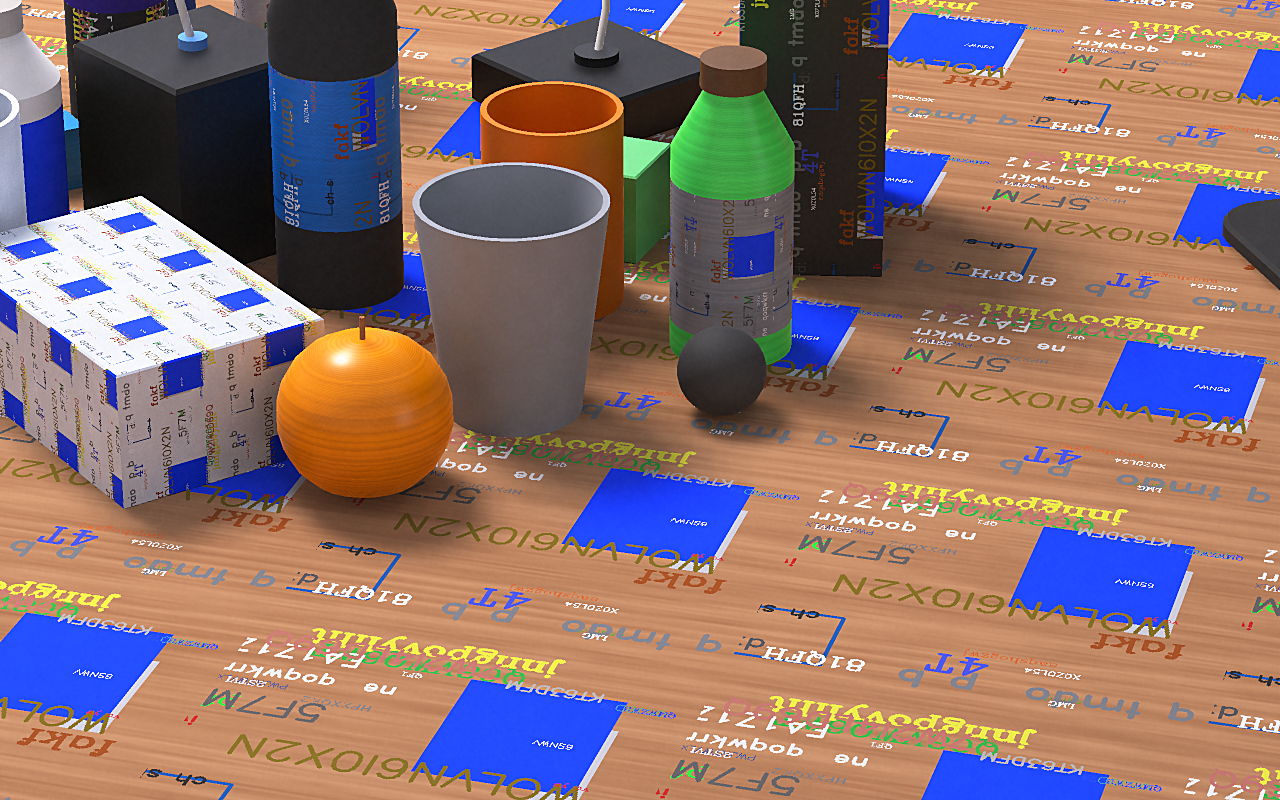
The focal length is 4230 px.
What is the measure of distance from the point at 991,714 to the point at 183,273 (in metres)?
0.44

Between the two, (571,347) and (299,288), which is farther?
(299,288)

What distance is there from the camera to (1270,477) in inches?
71.94

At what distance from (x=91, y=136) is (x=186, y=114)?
3.16 inches

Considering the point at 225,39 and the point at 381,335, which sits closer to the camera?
the point at 381,335

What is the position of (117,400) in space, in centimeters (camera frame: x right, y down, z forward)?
(-22.0, 0.0, 177.7)

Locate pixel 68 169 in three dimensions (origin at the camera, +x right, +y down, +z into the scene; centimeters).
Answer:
(-28.4, -11.5, 210.3)

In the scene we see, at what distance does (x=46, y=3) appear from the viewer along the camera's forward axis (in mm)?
2341

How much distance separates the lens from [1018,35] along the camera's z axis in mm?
2297

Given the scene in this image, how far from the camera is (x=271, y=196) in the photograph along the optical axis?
6.631 feet

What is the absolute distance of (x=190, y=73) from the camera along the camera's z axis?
1.98m

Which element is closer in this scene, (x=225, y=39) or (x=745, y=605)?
(x=745, y=605)

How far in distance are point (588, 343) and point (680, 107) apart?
1.106 ft

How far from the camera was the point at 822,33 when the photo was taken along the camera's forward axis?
1.96m

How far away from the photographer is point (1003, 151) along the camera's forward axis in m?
2.15

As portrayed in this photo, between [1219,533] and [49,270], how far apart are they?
52.5 centimetres

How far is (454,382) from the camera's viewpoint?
6.103ft
